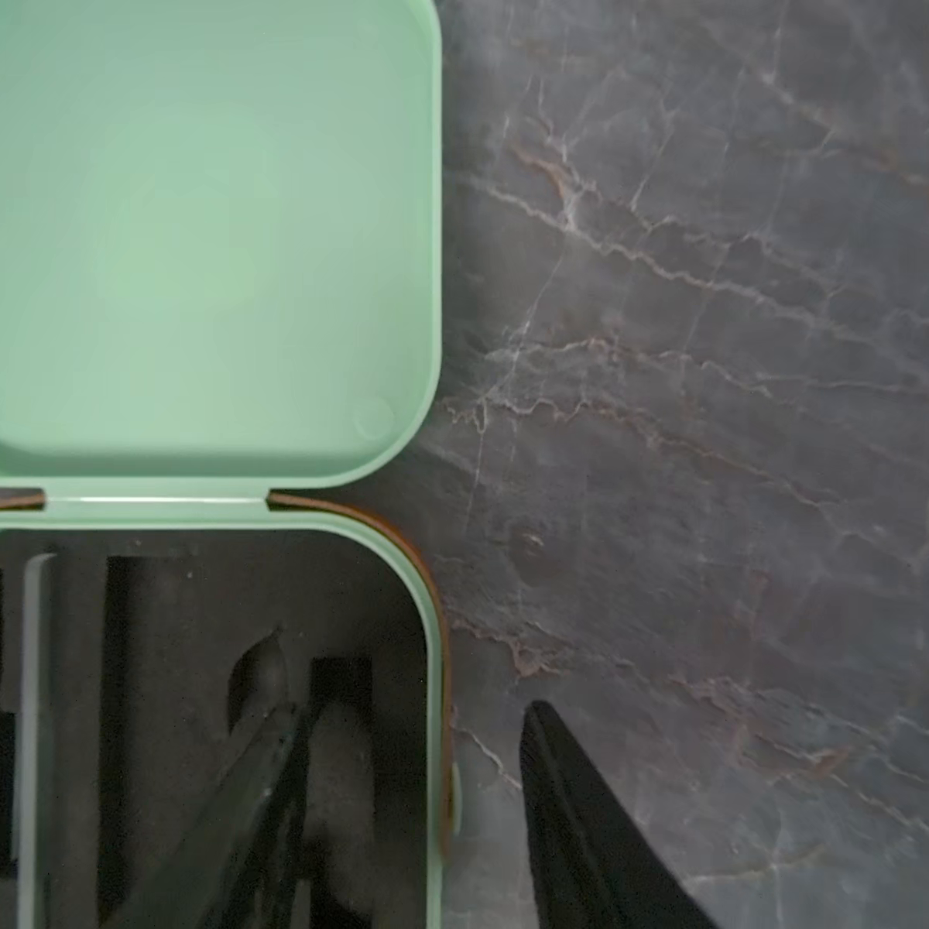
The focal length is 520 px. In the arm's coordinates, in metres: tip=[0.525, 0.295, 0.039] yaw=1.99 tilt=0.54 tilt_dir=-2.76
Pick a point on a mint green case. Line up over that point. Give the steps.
Mint green case: at (166, 314)
Going straight down, the gripper lands at: (417, 731)
Gap right in the picture ≈ -0.054 m
Gap up in the picture ≈ 0.079 m
Picture right, in the arm's axes = (cos(yaw), sin(yaw)) = (cos(1.99), sin(1.99)) = (-0.407, 0.913)
Picture up, in the arm's axes = (-sin(yaw), cos(yaw)) = (-0.913, -0.407)
Move = gap right × picture right + gap up × picture up = -0.054 × (-0.407, 0.913) + 0.079 × (-0.913, -0.407) = (-0.050, -0.081) m
New position = tip + move = (0.525, 0.295) + (-0.050, -0.081) = (0.475, 0.214) m
Length of the move = √((-0.050)² + (-0.081)²) = 0.095 m
Lined up to begin with (within 0.02 m)? 0.095 ≥ 0.02, so no
